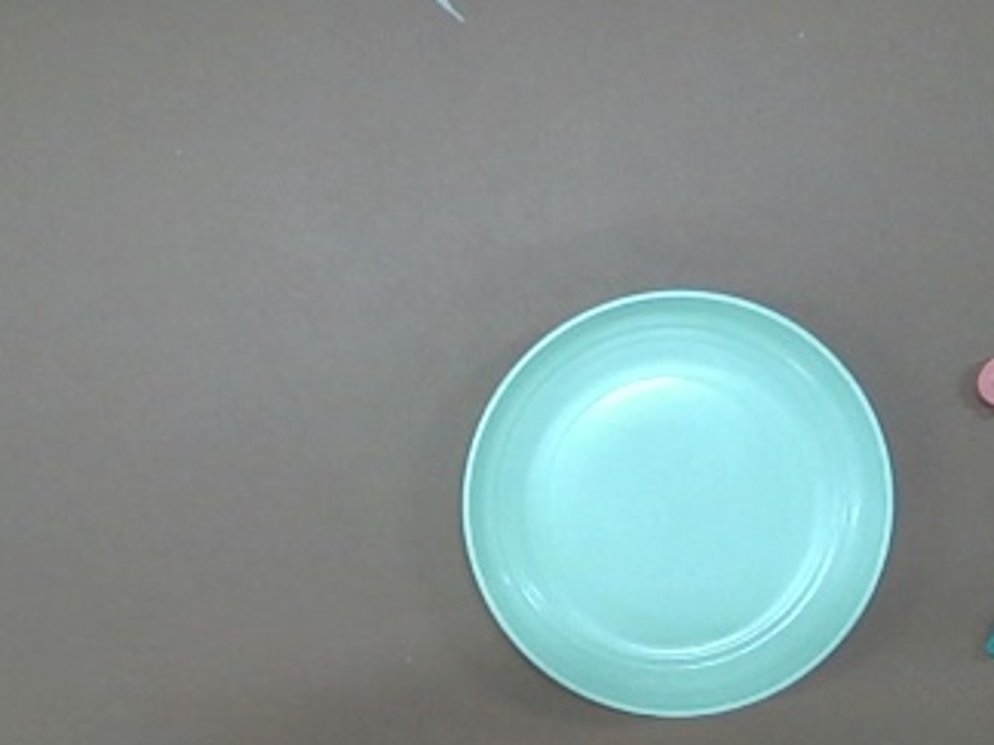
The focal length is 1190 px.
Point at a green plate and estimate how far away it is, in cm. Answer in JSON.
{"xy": [676, 482], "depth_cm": 56.6}
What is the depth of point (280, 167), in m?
0.568
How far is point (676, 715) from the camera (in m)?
0.561
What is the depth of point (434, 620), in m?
0.580
